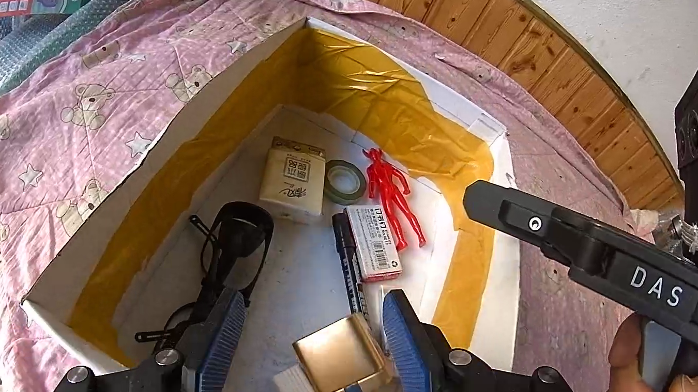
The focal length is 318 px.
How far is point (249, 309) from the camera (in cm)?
23.4
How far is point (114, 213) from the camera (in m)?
0.138
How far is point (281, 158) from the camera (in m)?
0.282
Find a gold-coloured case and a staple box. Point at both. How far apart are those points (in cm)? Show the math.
Gold-coloured case: pixel (339, 358), depth ≈ 18.7 cm
Staple box: pixel (373, 243), depth ≈ 28.9 cm
Offset across the image ≈ 7.6 cm
Depth offset = 28.9 - 18.7 = 10.2 cm
Distance = sqrt(offset across the image^2 + depth offset^2) = sqrt(7.6^2 + 10.2^2) = 12.7 cm
